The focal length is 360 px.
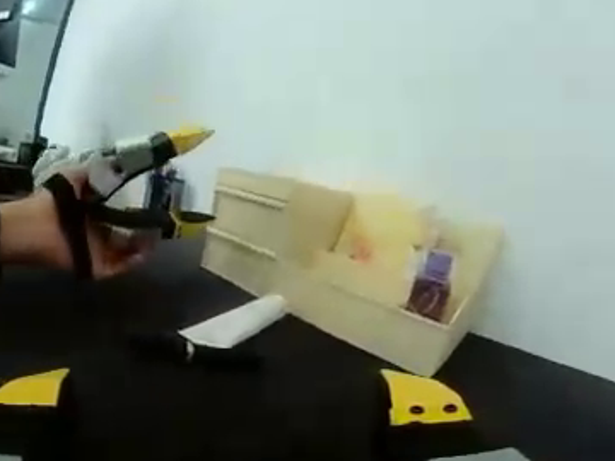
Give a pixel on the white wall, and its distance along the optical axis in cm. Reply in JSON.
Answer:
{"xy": [508, 24], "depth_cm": 42.3}

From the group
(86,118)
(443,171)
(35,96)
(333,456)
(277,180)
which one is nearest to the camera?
(333,456)

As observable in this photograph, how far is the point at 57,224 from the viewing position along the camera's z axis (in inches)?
9.64

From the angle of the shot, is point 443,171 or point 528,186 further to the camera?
point 443,171

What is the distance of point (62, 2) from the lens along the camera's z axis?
1.727 m

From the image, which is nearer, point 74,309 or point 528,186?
point 74,309

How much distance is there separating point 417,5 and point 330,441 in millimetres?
620

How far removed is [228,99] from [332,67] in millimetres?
281

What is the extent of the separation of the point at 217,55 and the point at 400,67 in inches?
19.26

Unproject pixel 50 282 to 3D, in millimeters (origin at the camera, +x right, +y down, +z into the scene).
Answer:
(-252, 57, 291)

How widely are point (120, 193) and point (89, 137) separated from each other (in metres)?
0.429

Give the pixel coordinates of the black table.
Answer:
[542,400]

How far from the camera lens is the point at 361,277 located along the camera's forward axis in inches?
16.71

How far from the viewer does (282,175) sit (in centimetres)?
68.2

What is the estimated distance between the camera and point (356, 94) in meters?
0.589

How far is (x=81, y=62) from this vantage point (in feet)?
4.776

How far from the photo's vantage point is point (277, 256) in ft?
1.372

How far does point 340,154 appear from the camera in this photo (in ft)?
1.999

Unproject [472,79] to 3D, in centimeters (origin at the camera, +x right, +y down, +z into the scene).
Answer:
(25.9, -21.7, 47.0)
